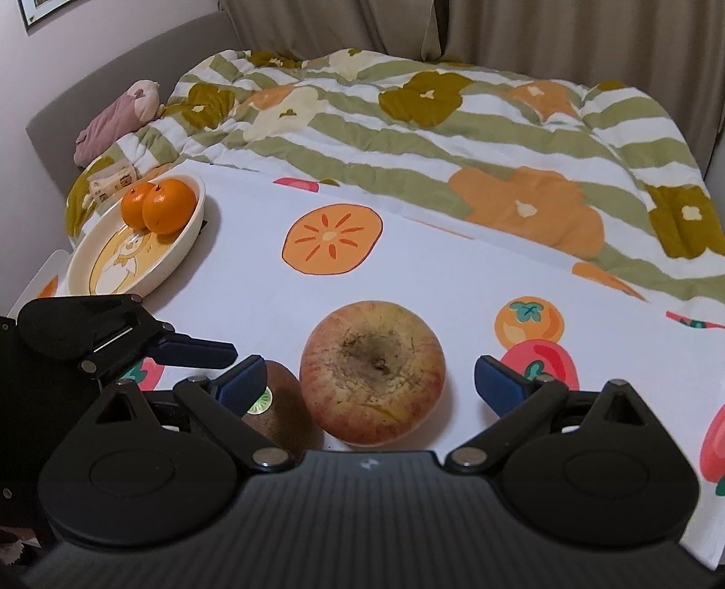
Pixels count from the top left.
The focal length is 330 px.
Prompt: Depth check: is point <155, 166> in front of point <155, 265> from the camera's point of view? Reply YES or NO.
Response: NO.

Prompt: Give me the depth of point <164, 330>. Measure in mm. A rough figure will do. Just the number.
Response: 157

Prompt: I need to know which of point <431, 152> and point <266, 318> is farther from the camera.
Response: point <431, 152>

